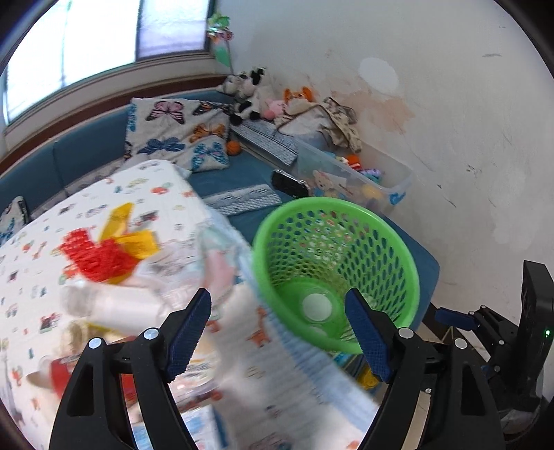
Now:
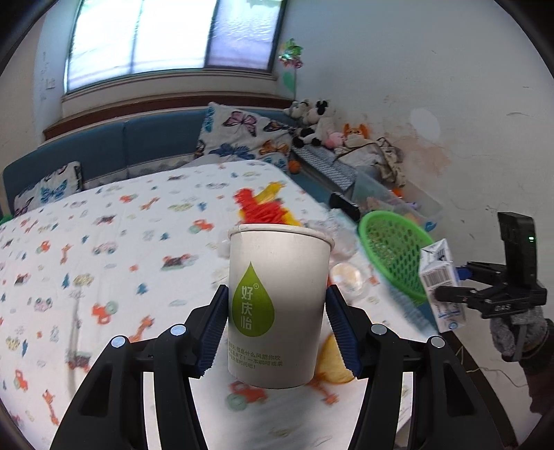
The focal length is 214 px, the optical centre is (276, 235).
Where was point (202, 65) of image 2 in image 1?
[133, 60]
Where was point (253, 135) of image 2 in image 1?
[181, 123]
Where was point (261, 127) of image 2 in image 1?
[189, 112]
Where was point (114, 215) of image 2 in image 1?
[17, 270]
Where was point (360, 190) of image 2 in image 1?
[305, 164]
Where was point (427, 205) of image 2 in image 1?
[392, 170]
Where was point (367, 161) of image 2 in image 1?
[313, 128]
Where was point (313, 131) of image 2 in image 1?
[251, 103]
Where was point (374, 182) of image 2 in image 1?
[319, 153]
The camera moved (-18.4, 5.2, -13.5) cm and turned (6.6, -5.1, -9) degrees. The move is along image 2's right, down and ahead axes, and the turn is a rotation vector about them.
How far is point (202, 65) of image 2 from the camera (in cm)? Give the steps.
Same point in image 1: (133, 60)
Lens distortion: too large to triangulate
Estimated depth ≈ 138.0 cm
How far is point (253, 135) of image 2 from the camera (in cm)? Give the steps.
Same point in image 1: (181, 123)
Lens distortion: too large to triangulate
Estimated depth ≈ 115.8 cm
